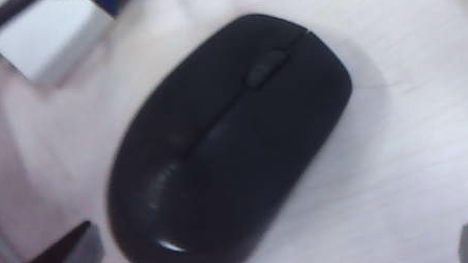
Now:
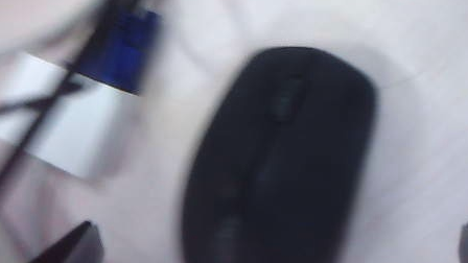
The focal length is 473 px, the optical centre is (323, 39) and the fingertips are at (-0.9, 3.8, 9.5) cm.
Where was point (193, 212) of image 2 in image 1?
[135, 149]
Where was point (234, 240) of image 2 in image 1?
[167, 189]
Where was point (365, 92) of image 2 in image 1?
[341, 86]
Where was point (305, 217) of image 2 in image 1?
[245, 187]
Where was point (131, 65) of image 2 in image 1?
out of view
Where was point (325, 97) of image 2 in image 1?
[302, 78]
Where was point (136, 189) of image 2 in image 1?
[81, 108]
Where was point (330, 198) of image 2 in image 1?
[276, 176]
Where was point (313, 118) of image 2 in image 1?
[284, 94]
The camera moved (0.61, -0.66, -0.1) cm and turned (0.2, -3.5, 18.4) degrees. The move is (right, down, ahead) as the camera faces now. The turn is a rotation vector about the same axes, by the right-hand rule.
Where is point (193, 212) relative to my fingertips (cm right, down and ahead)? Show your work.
Match in image 1: (135, 149)
Lens distortion: small
Corrected for the turn = (135, 149) rotated by (-0.2, 3.5, -18.4) degrees = (210, 197)
Shift in x = 210 - 193 = 17 px
Pixels from centre = 210 - 323 = -113 px
Depth = (focal length * move right - pixels from centre * move ahead) / shift = (473 * 0.61 - (-113) * (-0.1)) / 17 = (288.53 - 11.3) / 17 = 277.23 / 17 = 16.3 cm
Right of the camera = (x - centre x) * depth / focal length = (193 - 323) * 16.3 / 473 = -4.5 cm
Down from the camera = (y - centre y) * depth / focal length = (212 - 39) * 16.3 / 473 = 6.0 cm
Offset = (right, down, depth) - fingertips = (-4.5, 6.0, 16.3) - (-0.9, 3.8, 9.5) = (-3.6, 2.2, 6.8) cm
Between the fingers? no
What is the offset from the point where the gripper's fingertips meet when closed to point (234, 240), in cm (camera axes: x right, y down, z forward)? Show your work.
Match in image 1: (167, 189)
Lens distortion: small
Corrected for the turn = (167, 189) rotated by (-0.2, 3.5, -18.4) degrees = (252, 225)
Shift in x = 252 - 234 = 18 px
Pixels from centre = 252 - 323 = -71 px
Depth = (focal length * move right - pixels from centre * move ahead) / shift = (473 * 0.61 - (-71) * (-0.1)) / 18 = (288.53 - 7.1) / 18 = 281.43 / 18 = 15.6 cm
Right of the camera = (x - centre x) * depth / focal length = (234 - 323) * 15.6 / 473 = -2.9 cm
Down from the camera = (y - centre y) * depth / focal length = (240 - 39) * 15.6 / 473 = 6.6 cm
Offset = (right, down, depth) - fingertips = (-2.9, 6.6, 15.6) - (-0.9, 3.8, 9.5) = (-2.0, 2.8, 6.1) cm
Between the fingers? no
